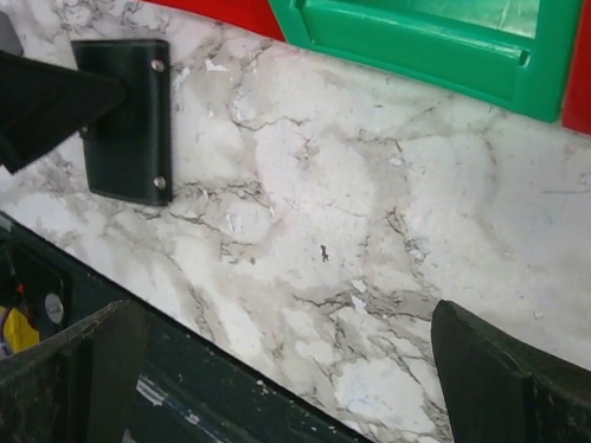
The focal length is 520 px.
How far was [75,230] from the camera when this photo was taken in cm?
43.0

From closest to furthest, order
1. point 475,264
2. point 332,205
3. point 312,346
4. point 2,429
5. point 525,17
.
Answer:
point 2,429, point 525,17, point 475,264, point 332,205, point 312,346

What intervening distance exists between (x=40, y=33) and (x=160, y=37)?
0.148m

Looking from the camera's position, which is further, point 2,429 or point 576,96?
point 576,96

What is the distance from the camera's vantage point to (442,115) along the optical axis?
22.8 cm

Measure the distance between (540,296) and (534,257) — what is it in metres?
0.017

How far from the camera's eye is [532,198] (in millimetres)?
209

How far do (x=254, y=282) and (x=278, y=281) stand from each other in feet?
0.067

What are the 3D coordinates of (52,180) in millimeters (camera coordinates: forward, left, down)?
(441, 206, -34)

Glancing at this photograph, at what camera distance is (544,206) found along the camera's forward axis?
20.7 centimetres

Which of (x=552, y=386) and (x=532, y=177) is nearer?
(x=552, y=386)

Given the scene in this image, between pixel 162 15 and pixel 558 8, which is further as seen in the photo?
pixel 162 15

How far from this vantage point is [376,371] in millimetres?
268

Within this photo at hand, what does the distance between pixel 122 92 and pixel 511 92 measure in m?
0.243

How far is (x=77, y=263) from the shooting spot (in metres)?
0.439

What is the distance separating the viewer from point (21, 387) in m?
0.086

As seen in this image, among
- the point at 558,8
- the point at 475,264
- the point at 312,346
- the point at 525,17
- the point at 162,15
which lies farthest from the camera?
the point at 162,15

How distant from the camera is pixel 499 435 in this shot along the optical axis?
9.5 cm

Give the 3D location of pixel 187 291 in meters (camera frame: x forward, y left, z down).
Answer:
(0.353, 0.074, 0.049)

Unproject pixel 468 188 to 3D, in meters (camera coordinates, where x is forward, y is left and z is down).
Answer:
(0.225, -0.076, -0.014)

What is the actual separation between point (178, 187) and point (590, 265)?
0.244 meters

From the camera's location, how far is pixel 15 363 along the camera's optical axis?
0.318 ft

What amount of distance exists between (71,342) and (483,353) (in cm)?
8.6
